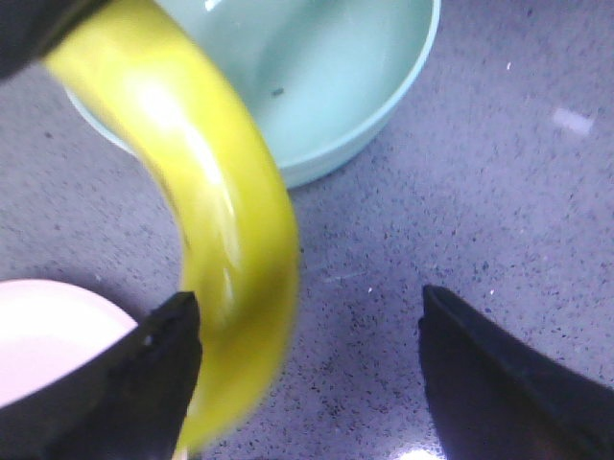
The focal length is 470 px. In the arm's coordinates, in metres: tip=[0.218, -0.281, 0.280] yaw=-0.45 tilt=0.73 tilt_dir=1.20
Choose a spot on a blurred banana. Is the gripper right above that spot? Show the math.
Blurred banana: pixel (212, 220)
Going straight down, the gripper lands at: (316, 372)
Gap right in the picture ≈ -0.026 m
Gap up in the picture ≈ 0.032 m
Picture right, in the arm's axes = (cos(yaw), sin(yaw)) = (cos(-0.45), sin(-0.45)) = (0.900, -0.435)
Picture up, in the arm's axes = (-sin(yaw), cos(yaw)) = (0.435, 0.900)
Move = gap right × picture right + gap up × picture up = -0.026 × (0.900, -0.435) + 0.032 × (0.435, 0.900) = (-0.009, 0.040) m
Goal = tip + move = (0.218, -0.281) + (-0.009, 0.040) = (0.209, -0.241) m
Length of the move = √((-0.009)² + 0.040²) = 0.041 m
Lined up (within 0.02 m)? 0.041 ≥ 0.02, so no
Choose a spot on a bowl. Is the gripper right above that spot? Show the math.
Bowl: pixel (326, 86)
Going straight down, the gripper lands at: (316, 372)
Gap right in the picture ≈ 0.005 m
Gap up in the picture ≈ 0.183 m
Picture right, in the arm's axes = (cos(yaw), sin(yaw)) = (cos(-0.45), sin(-0.45)) = (0.900, -0.435)
Picture up, in the arm's axes = (-sin(yaw), cos(yaw)) = (0.435, 0.900)
Move = gap right × picture right + gap up × picture up = 0.005 × (0.900, -0.435) + 0.183 × (0.435, 0.900) = (0.084, 0.163) m
Goal = tip + move = (0.218, -0.281) + (0.084, 0.163) = (0.302, -0.118) m
Length of the move = √(0.084² + 0.163²) = 0.183 m
Lined up (within 0.02 m)? 0.183 ≥ 0.02, so no
